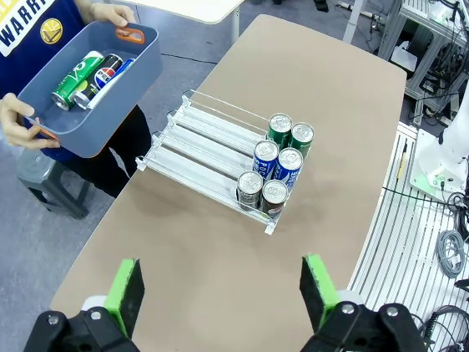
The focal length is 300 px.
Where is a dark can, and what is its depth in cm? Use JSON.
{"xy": [275, 191], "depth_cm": 59.3}
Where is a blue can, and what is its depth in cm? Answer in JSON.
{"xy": [290, 157], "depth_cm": 60.4}
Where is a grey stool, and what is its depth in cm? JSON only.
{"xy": [40, 172], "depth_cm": 130.2}
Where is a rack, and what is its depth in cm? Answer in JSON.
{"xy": [203, 150], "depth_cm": 77.6}
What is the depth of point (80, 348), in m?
0.091
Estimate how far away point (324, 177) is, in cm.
73.7
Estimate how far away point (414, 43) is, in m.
1.800
